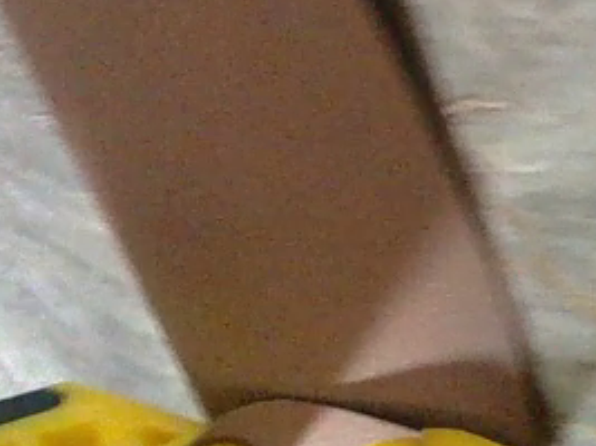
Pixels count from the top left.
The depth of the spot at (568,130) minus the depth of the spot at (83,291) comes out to -13 cm.
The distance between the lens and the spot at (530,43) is 8 cm.
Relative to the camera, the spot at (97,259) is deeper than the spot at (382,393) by 8 cm.
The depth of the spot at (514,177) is 9 cm.
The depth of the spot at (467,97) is 9 cm.
